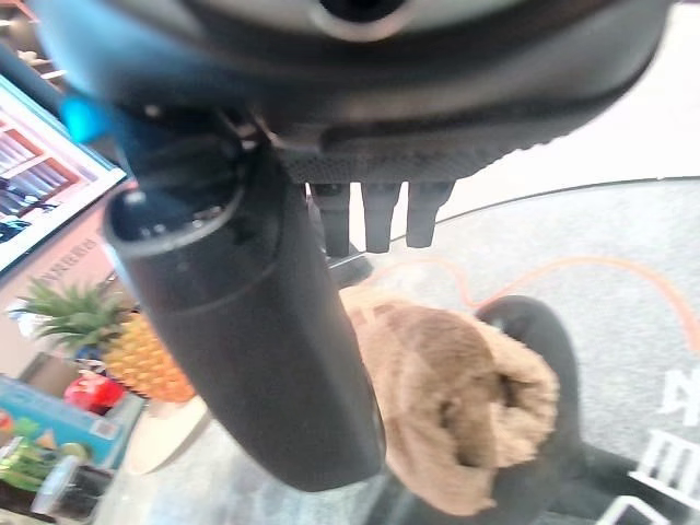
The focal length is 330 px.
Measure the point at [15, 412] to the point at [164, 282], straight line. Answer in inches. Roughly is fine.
About 24 in.
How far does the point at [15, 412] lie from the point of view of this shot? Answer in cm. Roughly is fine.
It's roughly 44 cm from the lens.
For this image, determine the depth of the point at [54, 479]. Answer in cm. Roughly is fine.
Looks like 42 cm.
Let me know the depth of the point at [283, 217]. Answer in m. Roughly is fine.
Roughly 0.06 m.
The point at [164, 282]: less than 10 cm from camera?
Yes
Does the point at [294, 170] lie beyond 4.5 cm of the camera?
Yes
